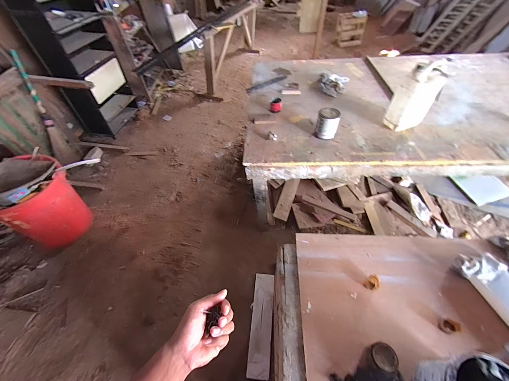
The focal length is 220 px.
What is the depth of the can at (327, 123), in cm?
115.6
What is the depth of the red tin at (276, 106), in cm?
134.5
